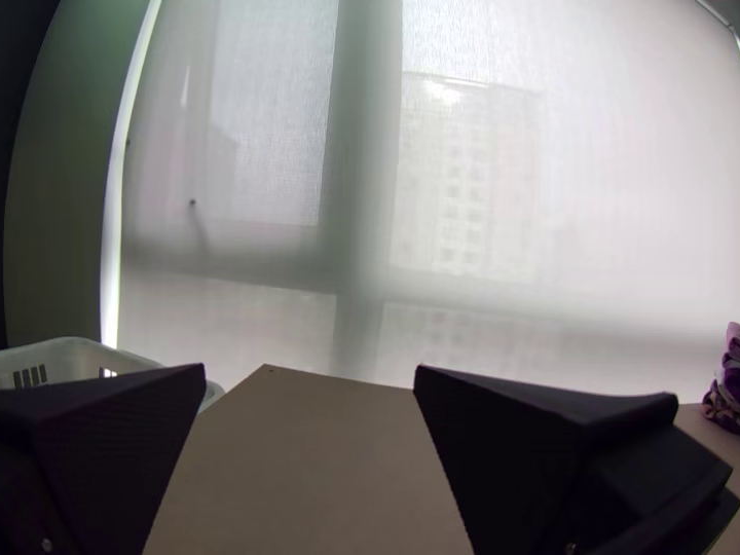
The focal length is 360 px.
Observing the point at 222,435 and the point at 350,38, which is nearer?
the point at 222,435

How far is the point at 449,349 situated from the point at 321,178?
38.2 centimetres

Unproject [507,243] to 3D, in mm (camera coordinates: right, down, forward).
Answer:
(248, -61, 602)

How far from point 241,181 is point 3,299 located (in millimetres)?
958

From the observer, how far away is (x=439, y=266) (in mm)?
612

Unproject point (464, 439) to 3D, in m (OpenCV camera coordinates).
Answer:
(0.025, 0.041, 0.082)

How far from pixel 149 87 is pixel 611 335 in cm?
112.6

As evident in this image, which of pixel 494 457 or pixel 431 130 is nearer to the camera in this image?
pixel 494 457

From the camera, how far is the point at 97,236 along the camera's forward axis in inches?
24.79

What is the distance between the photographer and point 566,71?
1.831ft

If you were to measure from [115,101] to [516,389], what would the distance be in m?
0.928

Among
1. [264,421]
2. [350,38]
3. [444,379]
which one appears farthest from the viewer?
[350,38]

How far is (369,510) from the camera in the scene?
0.261 m

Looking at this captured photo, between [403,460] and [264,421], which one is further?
[264,421]

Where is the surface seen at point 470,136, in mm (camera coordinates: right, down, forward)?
(188, -251, 588)

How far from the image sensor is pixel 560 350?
60.7 centimetres

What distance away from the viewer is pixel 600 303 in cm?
59.6

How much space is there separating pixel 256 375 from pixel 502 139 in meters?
0.591

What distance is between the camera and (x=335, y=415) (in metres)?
0.438

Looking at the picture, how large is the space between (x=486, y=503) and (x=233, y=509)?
0.252 meters

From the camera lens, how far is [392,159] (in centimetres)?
60.0

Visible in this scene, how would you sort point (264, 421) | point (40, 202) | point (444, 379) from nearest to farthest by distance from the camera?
point (444, 379) < point (264, 421) < point (40, 202)

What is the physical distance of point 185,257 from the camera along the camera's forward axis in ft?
2.069
